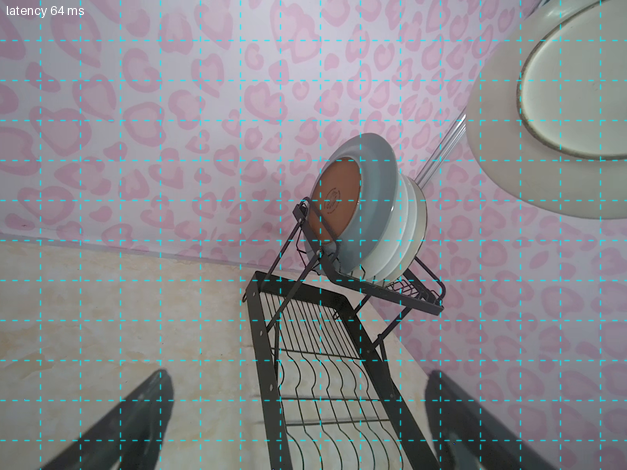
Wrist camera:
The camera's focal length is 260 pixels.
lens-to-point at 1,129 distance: 0.355 metres
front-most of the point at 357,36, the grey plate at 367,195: the grey plate at 367,195
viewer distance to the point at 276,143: 0.603 metres
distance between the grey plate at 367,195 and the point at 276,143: 0.324 metres
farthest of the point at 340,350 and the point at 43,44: the point at 340,350
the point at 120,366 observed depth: 0.352 metres
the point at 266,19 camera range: 0.467 metres
